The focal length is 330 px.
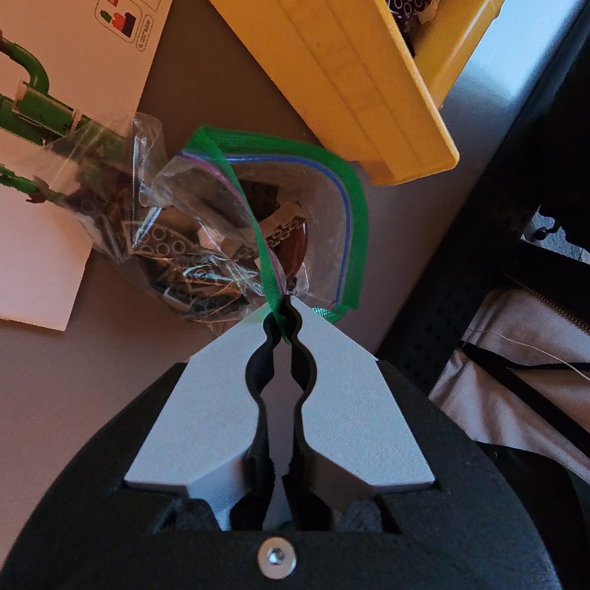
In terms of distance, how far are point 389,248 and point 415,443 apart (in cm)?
25.4

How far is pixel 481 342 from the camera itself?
1.208 feet

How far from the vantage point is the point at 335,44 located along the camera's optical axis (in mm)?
158

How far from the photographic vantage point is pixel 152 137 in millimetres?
175

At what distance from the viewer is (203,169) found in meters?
0.14

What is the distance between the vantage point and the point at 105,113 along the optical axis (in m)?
0.17

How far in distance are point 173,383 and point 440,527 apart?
0.07 metres

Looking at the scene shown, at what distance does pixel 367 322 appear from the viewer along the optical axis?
0.31m

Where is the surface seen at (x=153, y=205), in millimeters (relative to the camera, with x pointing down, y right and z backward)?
(-38, -63, -149)

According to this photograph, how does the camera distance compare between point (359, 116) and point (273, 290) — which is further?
point (359, 116)

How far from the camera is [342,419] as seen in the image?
75 mm

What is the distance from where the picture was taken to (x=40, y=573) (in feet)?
0.15

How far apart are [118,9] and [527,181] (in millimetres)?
388

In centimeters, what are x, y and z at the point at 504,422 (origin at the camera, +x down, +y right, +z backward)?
(12.6, 20.1, -30.8)

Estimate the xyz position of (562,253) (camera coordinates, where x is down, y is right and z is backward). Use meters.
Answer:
(-0.045, 0.321, -0.411)

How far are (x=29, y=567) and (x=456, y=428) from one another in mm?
85

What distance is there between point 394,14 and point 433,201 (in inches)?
5.74

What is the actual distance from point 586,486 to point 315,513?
0.22 meters

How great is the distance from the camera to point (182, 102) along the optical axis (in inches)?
7.53
